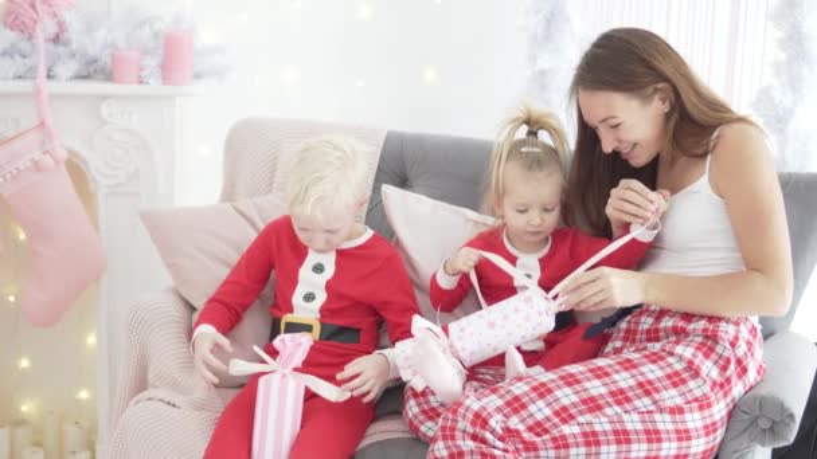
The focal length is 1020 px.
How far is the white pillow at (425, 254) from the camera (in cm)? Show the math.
Endpoints: (432, 198), (432, 319)
True span ≈ 25.5 cm
Span in pixels = 319 − 198 = 121 px
Depth = focal length × true span ÷ span in pixels = 1020 × 25.5 ÷ 121 = 215.0 cm
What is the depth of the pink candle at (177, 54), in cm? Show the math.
Endpoints: (178, 29), (177, 85)
True span ≈ 14.1 cm
Span in pixels = √((178 − 177)² + (85 − 29)²) = 56 px
Depth = focal length × true span ÷ span in pixels = 1020 × 14.1 ÷ 56 = 256.8 cm
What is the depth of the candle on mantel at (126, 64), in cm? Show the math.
Endpoints: (126, 50), (126, 83)
True span ≈ 8.4 cm
Span in pixels = 83 − 50 = 33 px
Depth = focal length × true span ÷ span in pixels = 1020 × 8.4 ÷ 33 = 259.6 cm
